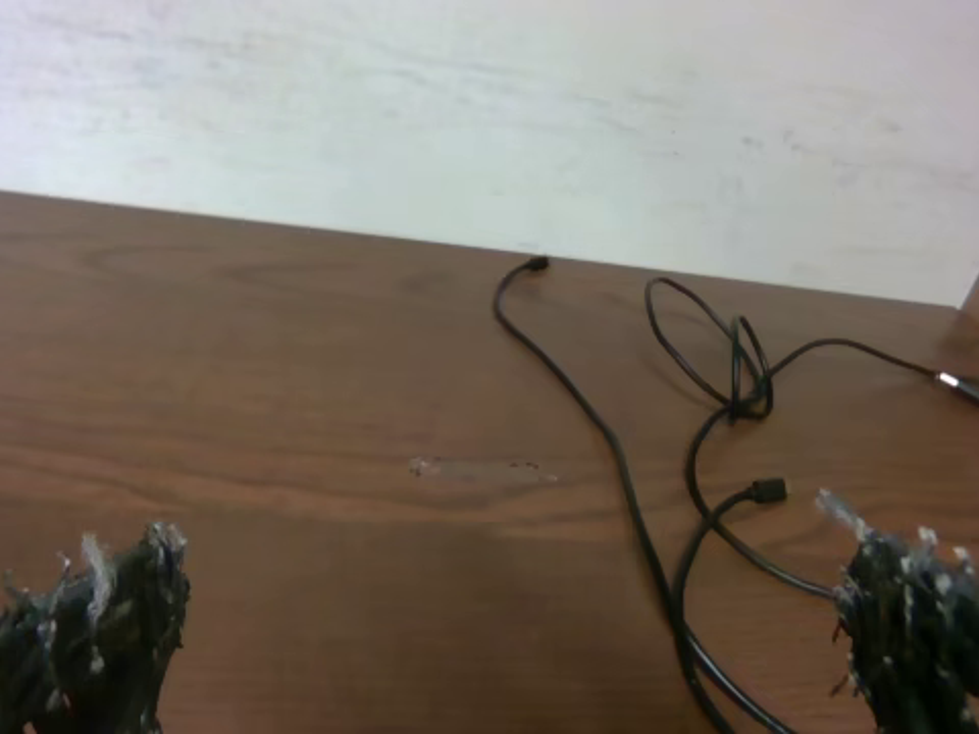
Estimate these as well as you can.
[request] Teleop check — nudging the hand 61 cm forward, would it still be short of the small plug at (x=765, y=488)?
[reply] no
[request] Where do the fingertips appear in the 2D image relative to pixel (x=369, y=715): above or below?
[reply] above
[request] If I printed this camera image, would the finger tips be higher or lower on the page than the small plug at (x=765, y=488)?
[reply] lower
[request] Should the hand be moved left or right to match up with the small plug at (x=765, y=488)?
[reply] right
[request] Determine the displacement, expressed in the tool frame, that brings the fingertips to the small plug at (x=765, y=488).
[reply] right: 15.2 cm, down: 15.3 cm, forward: 24.7 cm
